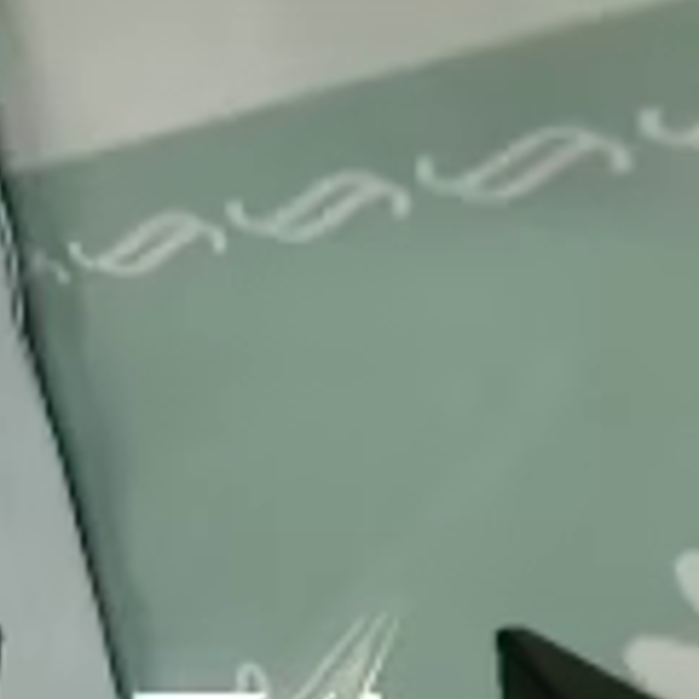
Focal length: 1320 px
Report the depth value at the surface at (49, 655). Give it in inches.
Maybe 12.1in.
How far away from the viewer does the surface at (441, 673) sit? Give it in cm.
Approximately 26.0cm.
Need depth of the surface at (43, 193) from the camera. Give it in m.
Somewhere near 0.255m.
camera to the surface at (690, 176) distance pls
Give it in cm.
20.5cm.
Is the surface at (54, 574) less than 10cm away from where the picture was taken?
No.
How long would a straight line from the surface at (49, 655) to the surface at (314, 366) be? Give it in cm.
About 11.3cm.
